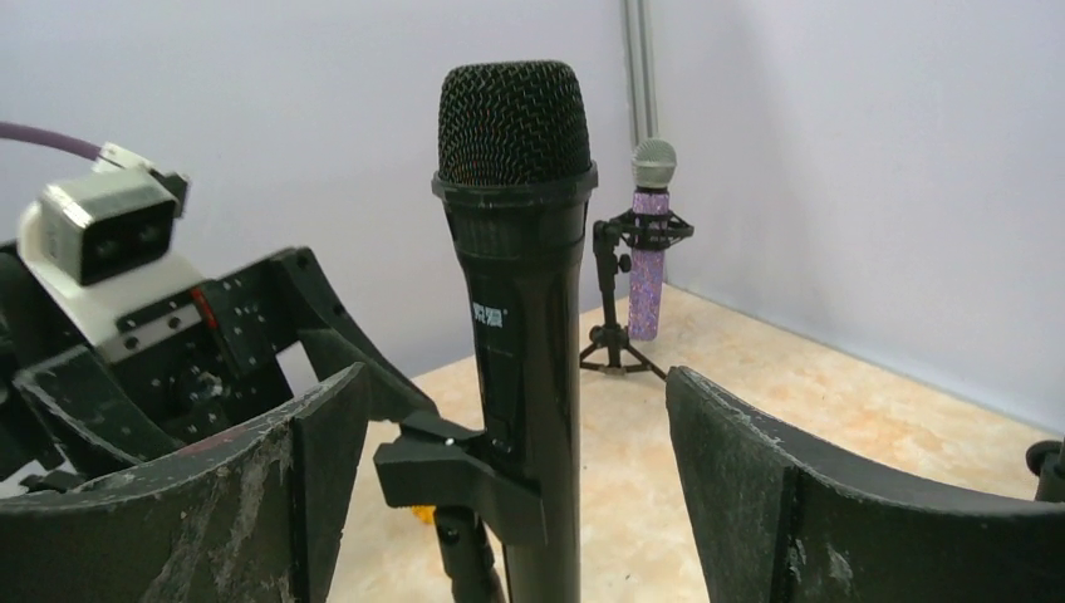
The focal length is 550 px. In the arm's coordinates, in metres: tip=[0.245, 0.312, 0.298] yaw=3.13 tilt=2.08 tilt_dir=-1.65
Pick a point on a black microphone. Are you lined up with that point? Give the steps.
Black microphone: at (515, 181)
Going straight down, the gripper lands: below the image
Gap right in the image ~ 0.006 m
Gap up in the image ~ 0.017 m
Image right, in the arm's axes = (cos(yaw), sin(yaw)) = (cos(3.13), sin(3.13)) = (-1.000, 0.012)
Image up, in the arm's axes = (-sin(yaw), cos(yaw)) = (-0.012, -1.000)
Move = gap right * image right + gap up * image up = 0.006 * (-1.000, 0.012) + 0.017 * (-0.012, -1.000) = (-0.006, -0.017) m
New position = tip + move = (0.245, 0.312) + (-0.006, -0.017) = (0.239, 0.295) m
Distance to move = sqrt((-0.006)**2 + (-0.017)**2) = 0.018 m
Lined up (within 0.02 m)? 0.018 < 0.02, so yes
